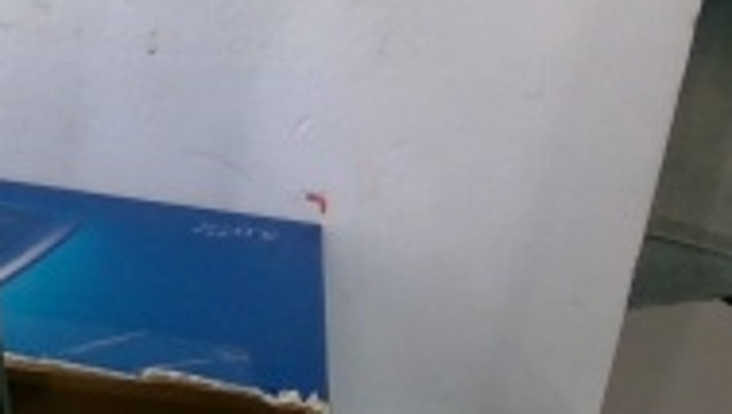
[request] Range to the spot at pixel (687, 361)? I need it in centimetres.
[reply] 109.5 centimetres
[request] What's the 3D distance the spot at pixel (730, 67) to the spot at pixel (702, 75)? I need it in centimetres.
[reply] 1.4 centimetres
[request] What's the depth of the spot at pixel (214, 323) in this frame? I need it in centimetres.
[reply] 24.0 centimetres
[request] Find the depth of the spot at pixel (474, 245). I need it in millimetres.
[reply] 373 millimetres
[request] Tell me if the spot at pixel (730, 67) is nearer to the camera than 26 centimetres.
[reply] No
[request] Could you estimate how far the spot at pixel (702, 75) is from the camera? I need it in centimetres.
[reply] 46.0 centimetres
